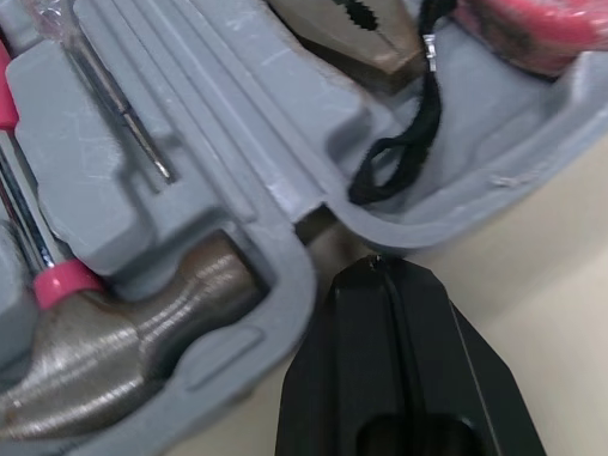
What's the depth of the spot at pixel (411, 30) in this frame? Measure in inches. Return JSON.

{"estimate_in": 4.1}

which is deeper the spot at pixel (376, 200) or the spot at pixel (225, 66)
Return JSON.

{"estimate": "spot at pixel (225, 66)"}

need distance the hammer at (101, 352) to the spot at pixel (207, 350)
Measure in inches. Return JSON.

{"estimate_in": 0.9}

